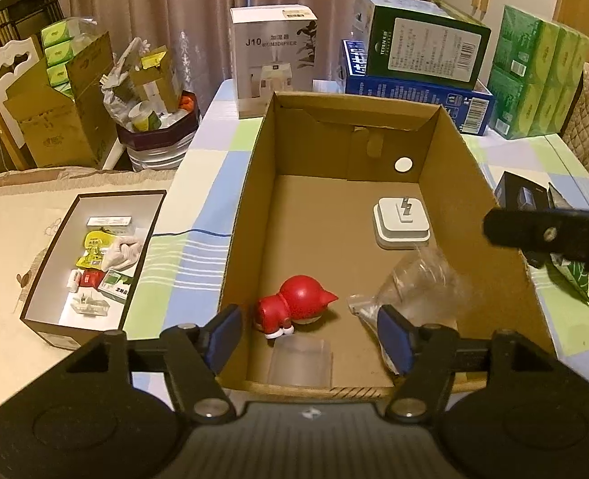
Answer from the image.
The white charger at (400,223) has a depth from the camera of 14.3 inches.
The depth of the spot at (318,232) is 15.5 inches.
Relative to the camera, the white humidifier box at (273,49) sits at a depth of 18.6 inches.
